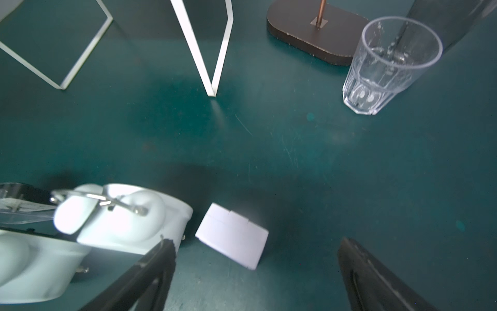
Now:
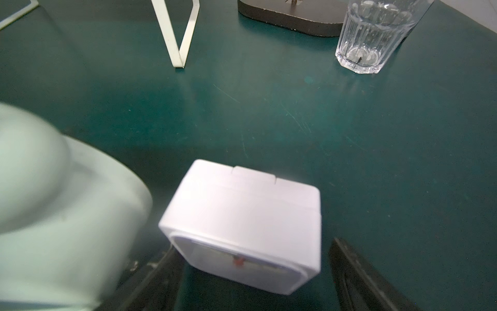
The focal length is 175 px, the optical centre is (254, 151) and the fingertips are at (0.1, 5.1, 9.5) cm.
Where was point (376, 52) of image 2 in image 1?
[373, 100]
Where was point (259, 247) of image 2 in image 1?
[234, 255]
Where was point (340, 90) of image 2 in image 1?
[334, 130]
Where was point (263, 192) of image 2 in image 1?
[240, 228]
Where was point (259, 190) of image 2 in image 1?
[239, 227]
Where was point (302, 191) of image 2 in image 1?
[259, 232]
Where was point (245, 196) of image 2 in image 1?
[232, 229]
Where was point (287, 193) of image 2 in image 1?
[252, 231]
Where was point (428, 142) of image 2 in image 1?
[388, 190]
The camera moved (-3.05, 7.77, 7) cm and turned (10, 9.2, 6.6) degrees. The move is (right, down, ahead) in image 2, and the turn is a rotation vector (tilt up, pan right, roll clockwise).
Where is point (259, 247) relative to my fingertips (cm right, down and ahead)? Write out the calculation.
Match in image 1: (234, 255)
Lens distortion: small, but non-square pixels can throw off triangulation
Estimated depth ≈ 6.6 cm
Right of the camera ≈ 0.2 cm
Down from the camera ≈ 3.4 cm
From the fingertips = (right, down, depth) - fingertips = (0.2, 3.4, 6.6) - (0.1, 5.1, 9.5) = (0.1, -1.7, -2.9) cm
Between the fingers? no
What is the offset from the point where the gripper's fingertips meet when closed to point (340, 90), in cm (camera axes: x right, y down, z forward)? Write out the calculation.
Match in image 1: (334, 130)
Lens distortion: small
Corrected for the turn = (334, 130) rotated by (-10, -9.2, -6.6) degrees = (301, 154)
Shift in y = 154 - 90 = 64 px
Pixels from centre = 154 - 151 = 3 px
Depth = (focal length × move down - pixels from centre × move ahead) / shift = (175 × 7.77 - 3 × 7) / 64 = (1359.75 - 21) / 64 = 1338.75 / 64 = 20.9 cm
Right of the camera ≈ 10.3 cm
Down from the camera ≈ -6.8 cm
From the fingertips = (right, down, depth) - fingertips = (10.3, -6.8, 20.9) - (0.1, 5.1, 9.5) = (10.2, -11.9, 11.4) cm
Between the fingers? no
